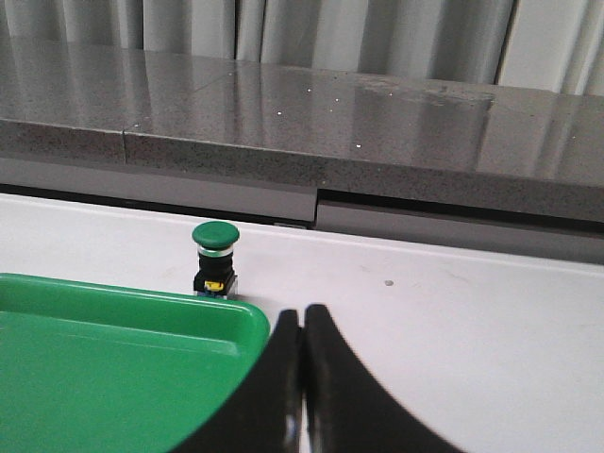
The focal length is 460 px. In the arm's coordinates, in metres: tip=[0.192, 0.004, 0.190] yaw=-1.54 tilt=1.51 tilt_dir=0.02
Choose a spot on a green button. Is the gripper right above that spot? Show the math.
Green button: pixel (214, 258)
Going straight down, the gripper lands: below the image
Offset right in the image ≈ -0.064 m
Offset up in the image ≈ 0.236 m
Image right, in the arm's axes = (cos(yaw), sin(yaw)) = (cos(-1.54), sin(-1.54)) = (0.031, -1.000)
Image up, in the arm's axes = (-sin(yaw), cos(yaw)) = (1.000, 0.031)
Move = offset right × image right + offset up × image up = -0.064 × (0.031, -1.000) + 0.236 × (1.000, 0.031) = (0.234, 0.071) m
Goal = tip + move = (0.192, 0.004) + (0.234, 0.071) = (0.426, 0.075) m
Distance to move = √(0.234² + 0.071²) = 0.245 m
Lined up (within 0.02 m)? 0.245 ≥ 0.02, so no
